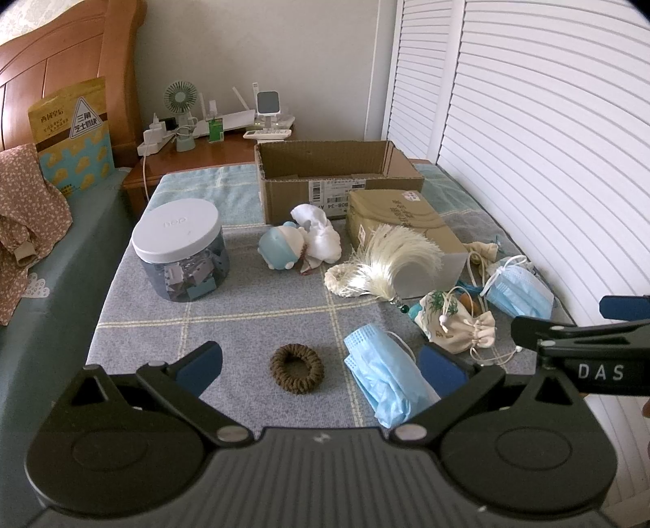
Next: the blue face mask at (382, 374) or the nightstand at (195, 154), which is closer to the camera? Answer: blue face mask
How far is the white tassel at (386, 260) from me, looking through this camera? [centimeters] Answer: 26.5
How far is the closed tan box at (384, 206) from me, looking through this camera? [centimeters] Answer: 33.5
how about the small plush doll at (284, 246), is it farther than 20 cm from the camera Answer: yes
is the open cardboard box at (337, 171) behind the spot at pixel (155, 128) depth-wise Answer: no
